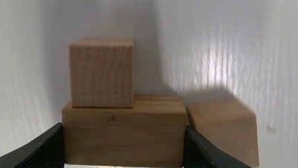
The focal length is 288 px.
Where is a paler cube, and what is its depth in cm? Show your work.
Pixel: (102, 73)
Edge pixels: (70, 73), (133, 73)
Apparent size = 133 - 70 = 63 px
Physical size ≈ 3.0 cm
Distance = focal length * physical size / apparent size = 288 * 3.0 / 63 = 13.7 cm
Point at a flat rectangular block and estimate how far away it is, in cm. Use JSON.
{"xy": [125, 134], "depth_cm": 13.6}
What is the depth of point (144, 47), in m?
0.156
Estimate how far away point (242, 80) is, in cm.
16.1
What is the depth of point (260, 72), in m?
0.159
